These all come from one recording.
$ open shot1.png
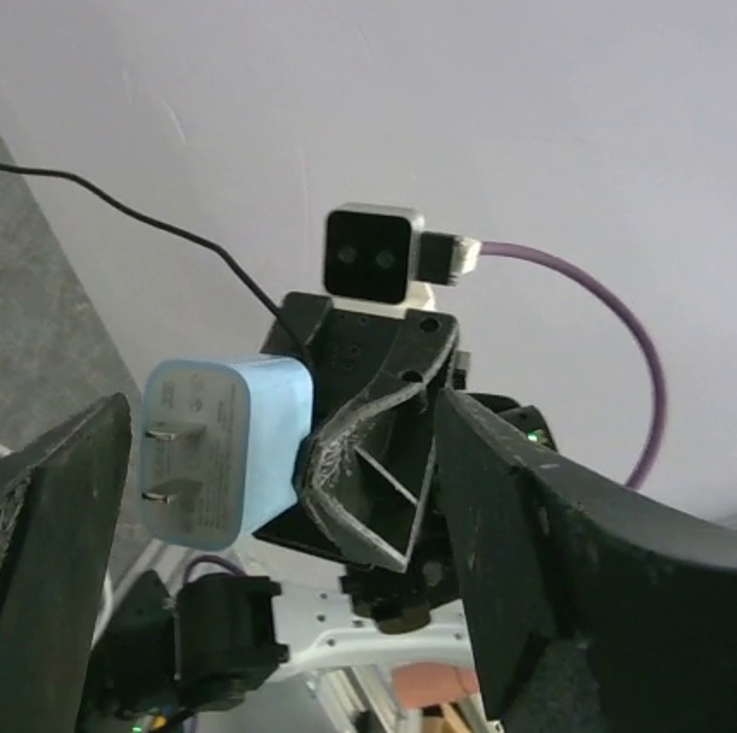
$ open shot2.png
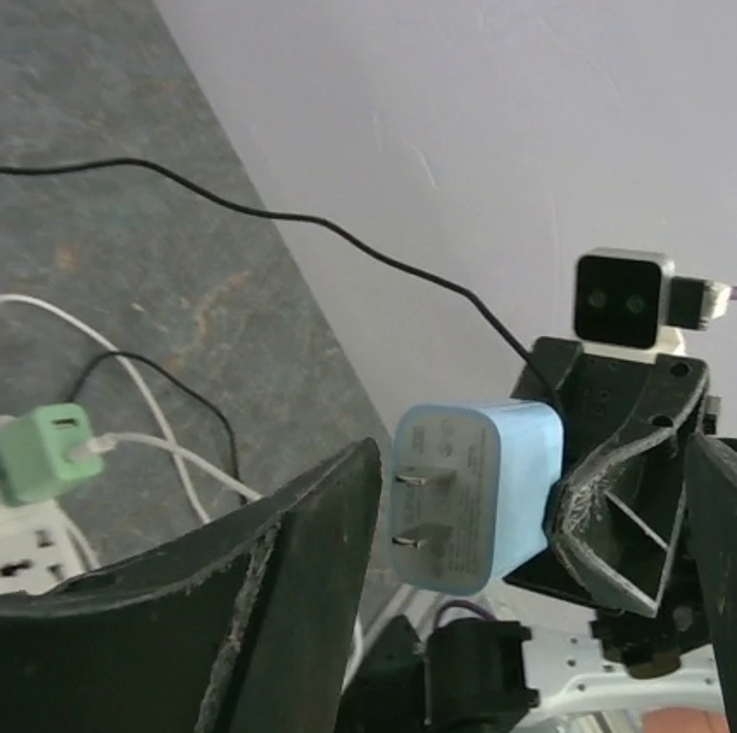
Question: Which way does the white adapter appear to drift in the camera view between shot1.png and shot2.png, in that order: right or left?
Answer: right

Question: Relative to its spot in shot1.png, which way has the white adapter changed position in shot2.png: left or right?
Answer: right

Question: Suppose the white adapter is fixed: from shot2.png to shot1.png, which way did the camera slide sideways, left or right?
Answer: right

